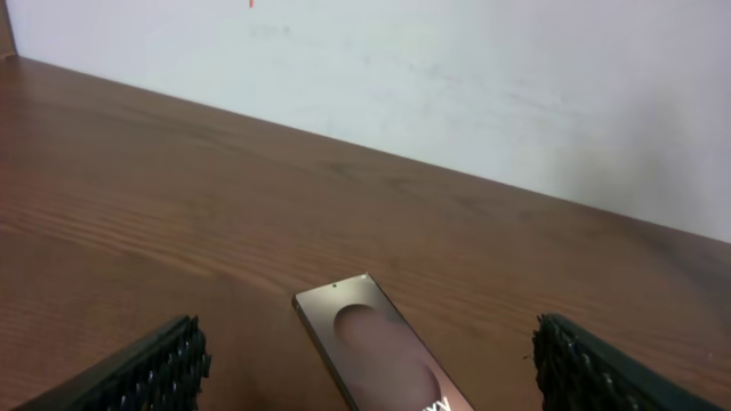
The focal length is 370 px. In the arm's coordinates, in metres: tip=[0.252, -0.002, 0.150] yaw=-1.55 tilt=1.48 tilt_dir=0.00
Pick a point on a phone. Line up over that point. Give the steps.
Phone: at (390, 376)
Where the gripper would land: below the picture
Offset right in the picture ≈ 0.058 m
Offset up in the picture ≈ 0.098 m
Picture right, in the arm's axes = (cos(yaw), sin(yaw)) = (cos(-1.55), sin(-1.55)) = (0.021, -1.000)
Picture up, in the arm's axes = (-sin(yaw), cos(yaw)) = (1.000, 0.021)
Move = offset right · picture right + offset up · picture up = 0.058 · (0.021, -1.000) + 0.098 · (1.000, 0.021) = (0.099, -0.056) m
New position = tip + move = (0.252, -0.002) + (0.099, -0.056) = (0.351, -0.058) m
Distance to move = √(0.099² + (-0.056)²) = 0.114 m
Lined up before moving (within 0.02 m)? 0.114 ≥ 0.02, so no
